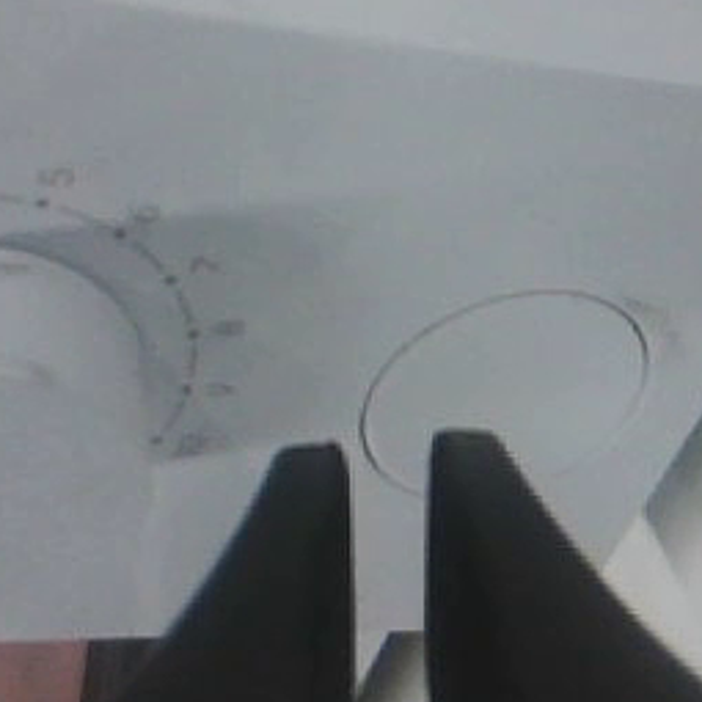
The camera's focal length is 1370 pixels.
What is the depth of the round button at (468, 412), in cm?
16.0
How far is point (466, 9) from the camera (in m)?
0.136
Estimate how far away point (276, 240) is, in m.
0.137
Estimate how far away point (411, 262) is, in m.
0.143
